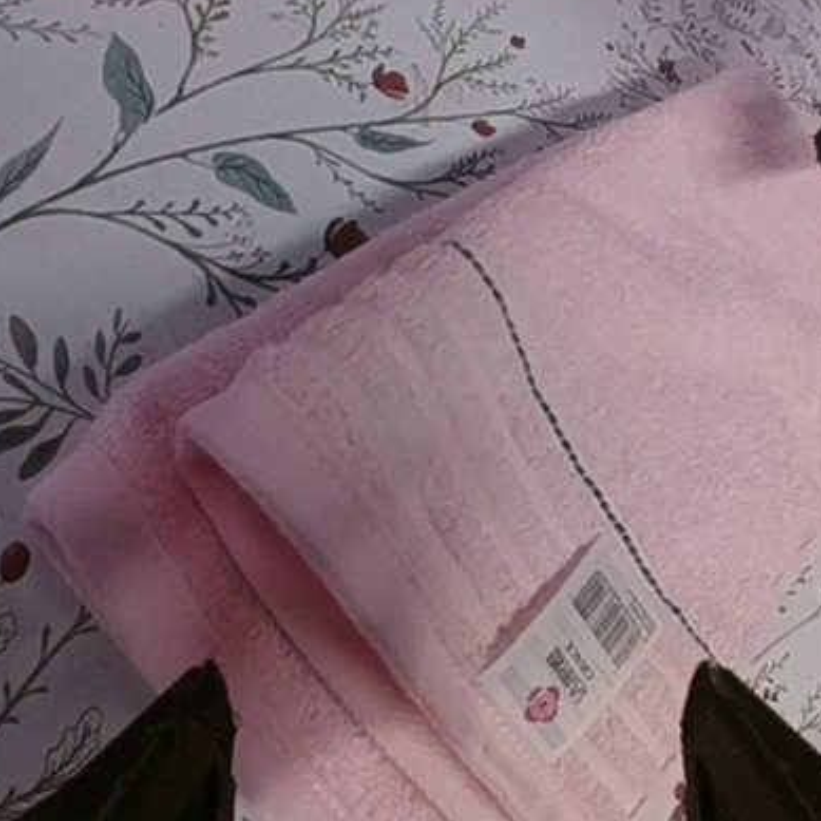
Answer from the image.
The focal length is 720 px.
- Which way, and how far, should the hand shift sideways to be centered on the label? [millimeters] Positive means right.
= 26
- How much approach distance remains between the fingertips and the pink towel located at <554, 431>? [millimeters]
= 76
- remaining gripper advance to the label? [millimeters]
= 42
- How far to the left or right of where the gripper is pointing is the pink towel located at <554, 431>? [millimeters] Positive means right.
= 22
